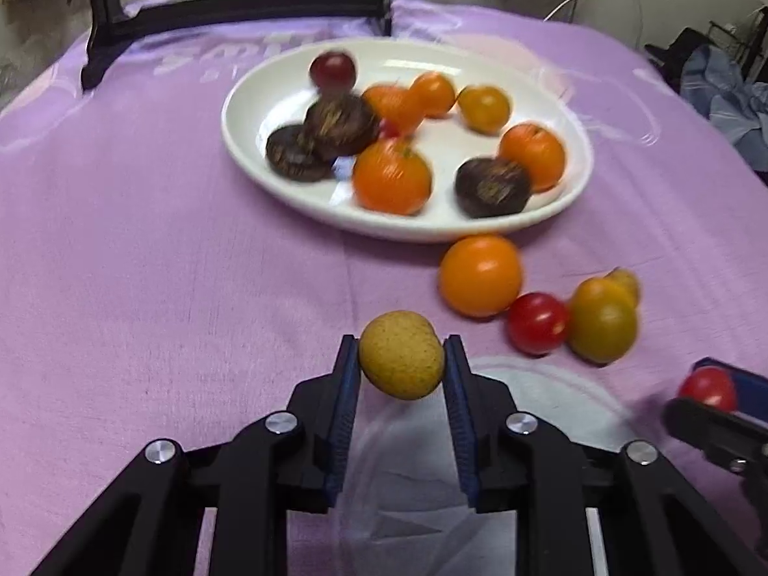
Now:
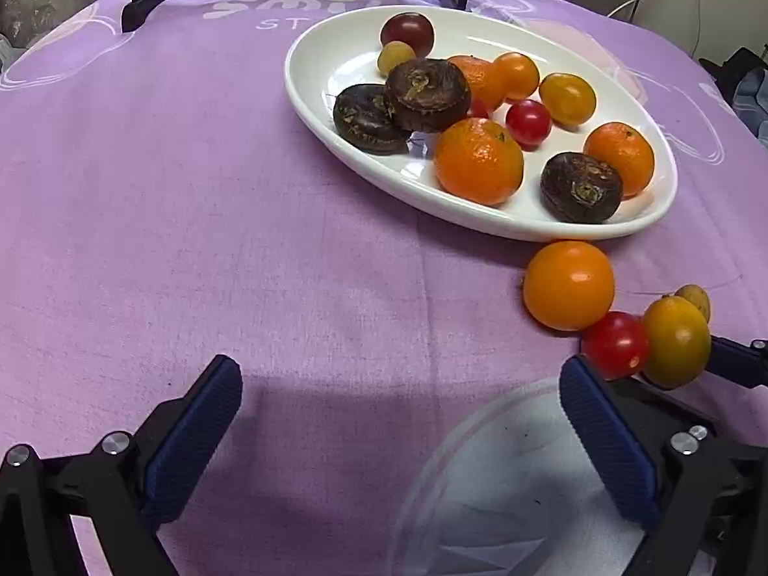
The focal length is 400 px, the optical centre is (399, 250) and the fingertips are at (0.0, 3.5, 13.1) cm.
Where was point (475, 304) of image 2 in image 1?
[396, 302]
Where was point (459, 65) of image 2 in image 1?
[372, 94]
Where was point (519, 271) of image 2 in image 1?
[437, 269]
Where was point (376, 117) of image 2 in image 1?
[300, 152]
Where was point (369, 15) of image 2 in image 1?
[298, 57]
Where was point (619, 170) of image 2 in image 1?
[528, 165]
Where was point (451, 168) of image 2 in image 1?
[364, 188]
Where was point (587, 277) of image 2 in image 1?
[492, 266]
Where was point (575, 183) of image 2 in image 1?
[480, 184]
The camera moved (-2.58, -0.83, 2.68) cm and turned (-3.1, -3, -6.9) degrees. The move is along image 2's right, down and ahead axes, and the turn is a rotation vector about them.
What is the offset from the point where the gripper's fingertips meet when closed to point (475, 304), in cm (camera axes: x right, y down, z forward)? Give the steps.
Match in image 1: (396, 302)
Lens distortion: small
Without the rotation = (396, 302) rotated by (3.1, 3, 6.9) degrees = (412, 281)
Parallax in x = 412 - 475 = -63 px
Pixels from centre = 412 - 399 = 13 px
Depth = (focal length * move right - pixels from centre * move ahead) / parallax = (400 * (-2.58) - 13 * 2.68) / (-63) = (-1032 - 34.84) / (-63) = -1066.84 / (-63) = 16.9 cm
Right of the camera = (x - centre x) * depth / focal length = (475 - 399) * 16.9 / 400 = 3.2 cm
Down from the camera = (y - centre y) * depth / focal length = (304 - 250) * 16.9 / 400 = 2.3 cm
From the fingertips = (right, down, depth) - fingertips = (3.2, 2.3, 16.9) - (0.0, 3.5, 13.1) = (3.2, -1.2, 3.8) cm
Would the fingertips close on that exact spot? no
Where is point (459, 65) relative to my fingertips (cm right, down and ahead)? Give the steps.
Match in image 1: (372, 94)
Lens distortion: too large to triangulate
Depth by eye ~ 21.7 cm
Right of the camera ~ 3.5 cm
Down from the camera ~ -10.9 cm
From the fingertips = (right, down, depth) - fingertips = (3.5, -10.9, 21.7) - (0.0, 3.5, 13.1) = (3.5, -14.4, 8.6) cm
Would the fingertips close on that exact spot? no
